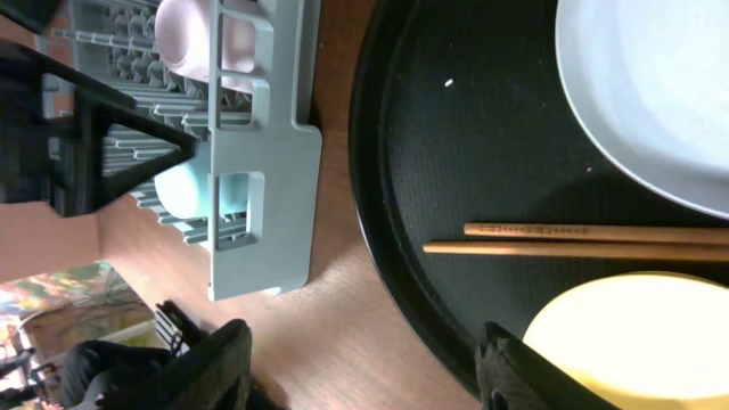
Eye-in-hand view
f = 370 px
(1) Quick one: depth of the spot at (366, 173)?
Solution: ~0.288 metres
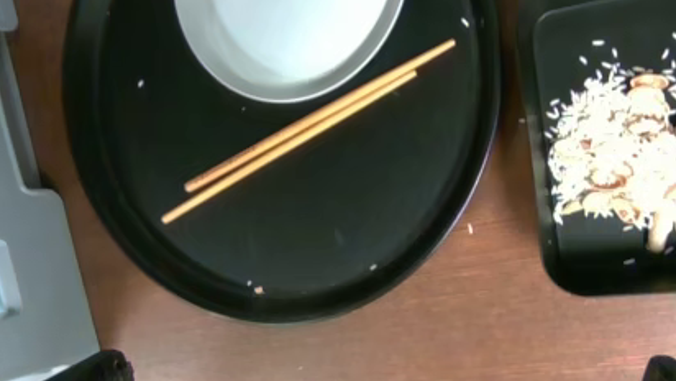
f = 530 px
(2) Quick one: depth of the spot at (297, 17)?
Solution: ~0.397 metres
